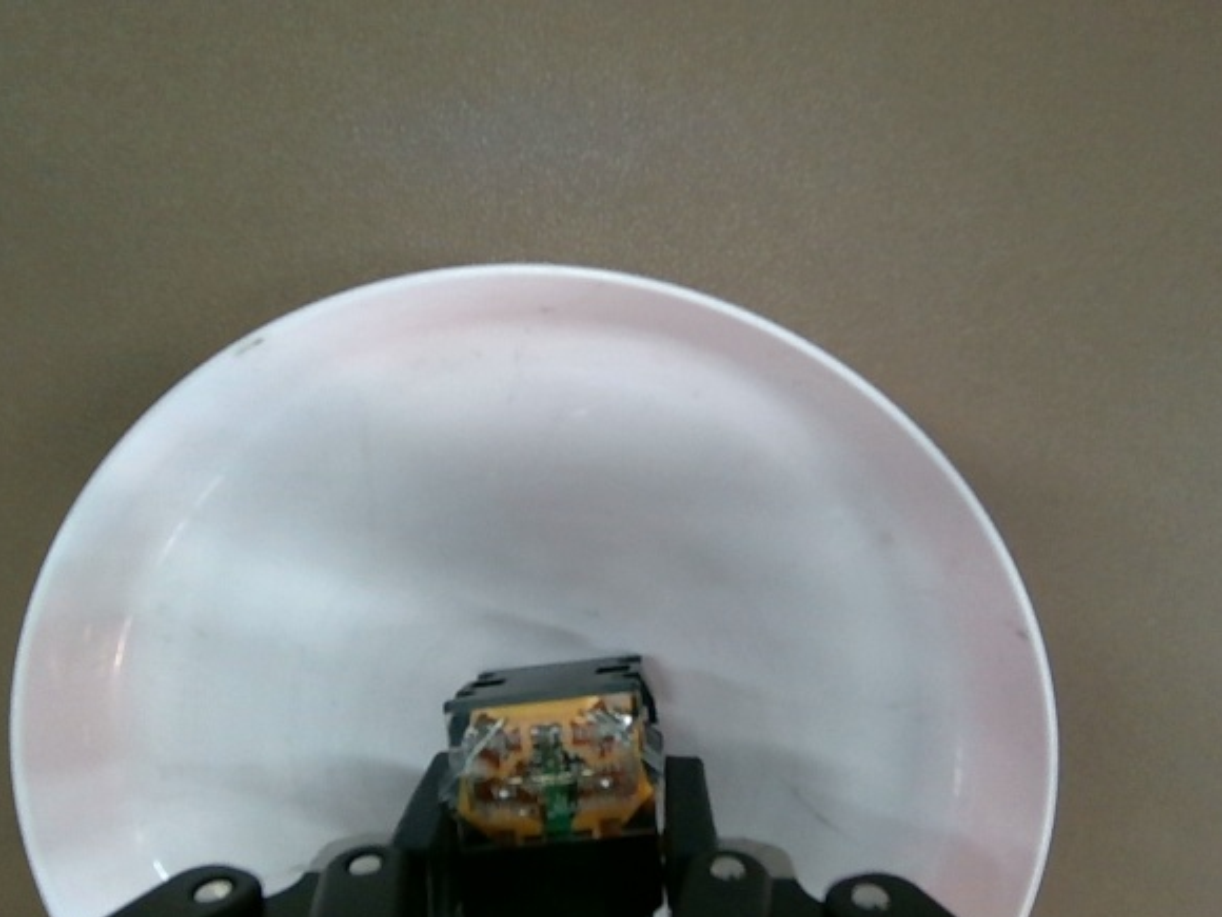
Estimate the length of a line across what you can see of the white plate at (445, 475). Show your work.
Real size ≈ 16.7 cm
Edges: (34, 596), (1030, 612)
Apparent size = √((1030 − 34)² + (612 − 596)²) = 996 px
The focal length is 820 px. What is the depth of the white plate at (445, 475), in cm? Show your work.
Distance = focal length × real size / apparent size = 820 × 16.7 / 996 = 13.7 cm
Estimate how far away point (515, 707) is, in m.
0.135
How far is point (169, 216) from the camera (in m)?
0.145
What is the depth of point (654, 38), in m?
0.139
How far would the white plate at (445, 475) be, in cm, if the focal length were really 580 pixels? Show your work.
Distance = focal length × real size / apparent size = 580 × 16.7 / 996 = 9.7 cm
